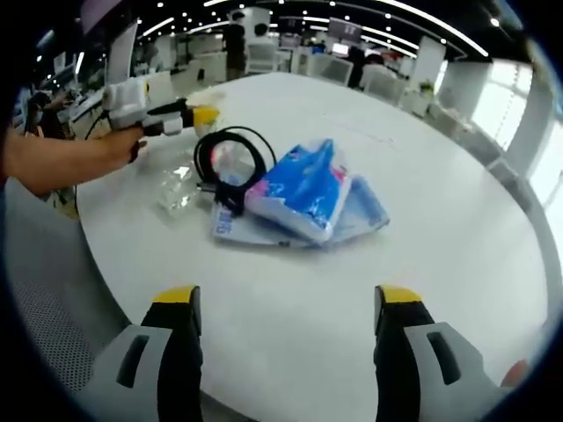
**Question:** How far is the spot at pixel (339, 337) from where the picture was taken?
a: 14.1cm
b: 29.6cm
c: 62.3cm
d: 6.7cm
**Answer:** a

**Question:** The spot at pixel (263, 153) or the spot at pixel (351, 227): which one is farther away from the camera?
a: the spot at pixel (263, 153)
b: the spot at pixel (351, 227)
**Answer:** a

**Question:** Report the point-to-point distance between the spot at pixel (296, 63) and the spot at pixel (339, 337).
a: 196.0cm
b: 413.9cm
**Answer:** b

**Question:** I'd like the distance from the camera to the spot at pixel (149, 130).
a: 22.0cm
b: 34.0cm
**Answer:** a

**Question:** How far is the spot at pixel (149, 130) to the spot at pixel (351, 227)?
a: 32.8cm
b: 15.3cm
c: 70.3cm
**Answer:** a

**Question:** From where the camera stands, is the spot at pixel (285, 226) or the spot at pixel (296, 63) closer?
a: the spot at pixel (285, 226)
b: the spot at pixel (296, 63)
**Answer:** a

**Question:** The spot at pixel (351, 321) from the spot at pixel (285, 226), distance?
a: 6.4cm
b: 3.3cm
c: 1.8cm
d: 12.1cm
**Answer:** d

